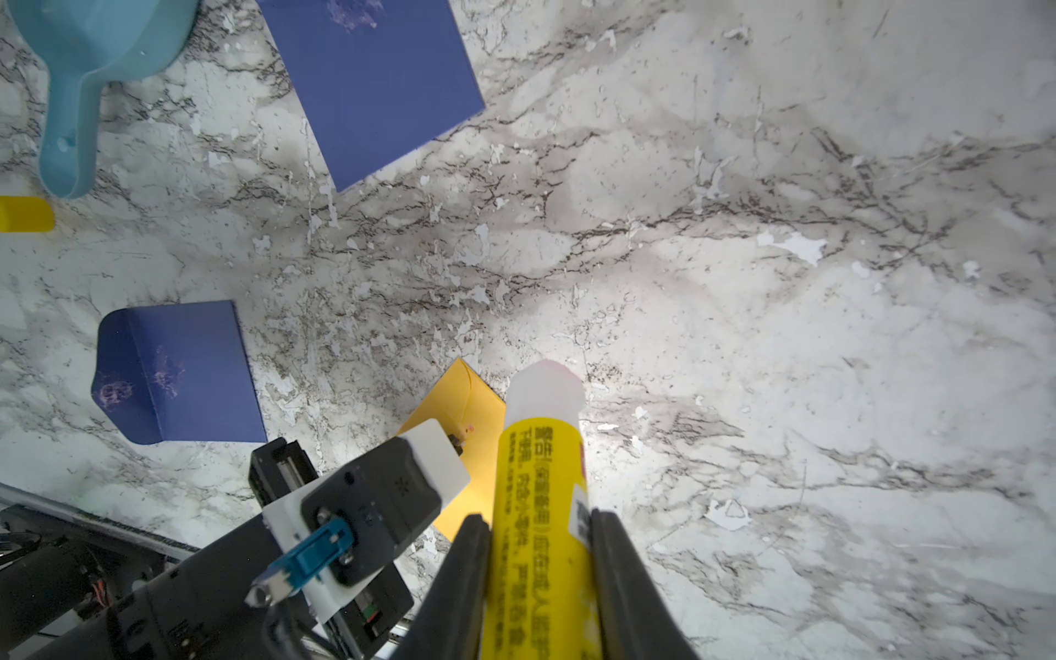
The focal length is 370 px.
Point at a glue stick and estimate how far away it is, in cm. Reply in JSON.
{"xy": [540, 615], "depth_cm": 6.1}
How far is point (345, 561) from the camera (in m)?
0.122
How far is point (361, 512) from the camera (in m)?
0.117
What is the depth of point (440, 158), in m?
0.222
